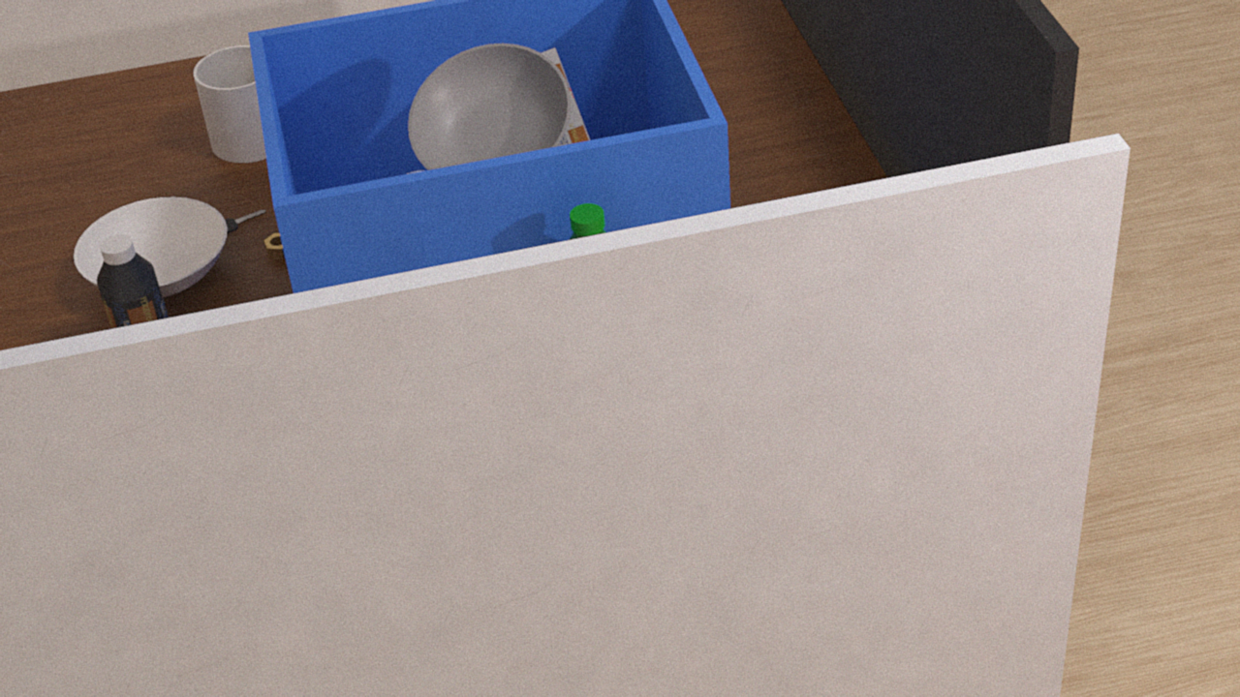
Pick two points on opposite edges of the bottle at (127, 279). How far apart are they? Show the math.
Actual size ≈ 5.2 cm
Edge pixels: (99, 288), (154, 272)
Size in the image = √((154 − 99)² + (288 − 272)²) = 57 px
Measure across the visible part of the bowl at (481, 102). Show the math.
Actual size ≈ 15.0 cm
Edge pixels: (409, 116), (567, 87)
Size in the image = √((567 − 409)² + (116 − 87)²) = 161 px
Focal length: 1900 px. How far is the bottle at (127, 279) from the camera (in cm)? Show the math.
Distance from the camera = focal length × actual size / size in the image = 1900 × 5.2 / 57 = 173.3 cm
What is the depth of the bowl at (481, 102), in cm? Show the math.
Distance from the camera = focal length × actual size / size in the image = 1900 × 15.0 / 161 = 177.0 cm
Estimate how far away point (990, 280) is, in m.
1.44
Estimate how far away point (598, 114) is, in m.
1.98
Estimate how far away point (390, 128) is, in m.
1.94
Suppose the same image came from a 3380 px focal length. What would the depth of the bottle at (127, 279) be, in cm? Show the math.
Distance from the camera = focal length × actual size / size in the image = 3380 × 5.2 / 57 = 308.4 cm
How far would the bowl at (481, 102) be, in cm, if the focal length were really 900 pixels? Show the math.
Distance from the camera = focal length × actual size / size in the image = 900 × 15.0 / 161 = 83.9 cm
